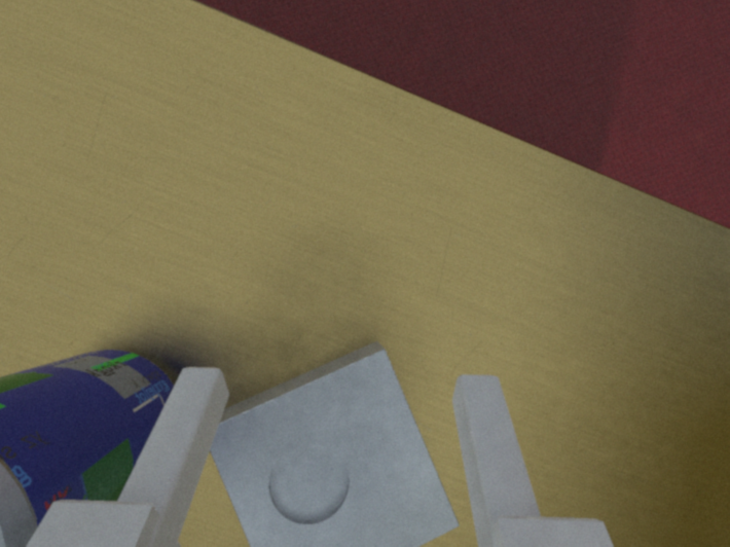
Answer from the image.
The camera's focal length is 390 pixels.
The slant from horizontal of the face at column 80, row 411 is 90 deg.
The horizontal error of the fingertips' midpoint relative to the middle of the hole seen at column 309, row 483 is 2.3 inches.
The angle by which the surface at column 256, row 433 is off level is 0 deg.
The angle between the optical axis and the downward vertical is 6 deg.
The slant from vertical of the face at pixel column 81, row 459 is 0 deg.
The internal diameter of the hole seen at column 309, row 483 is 1.4 inches.
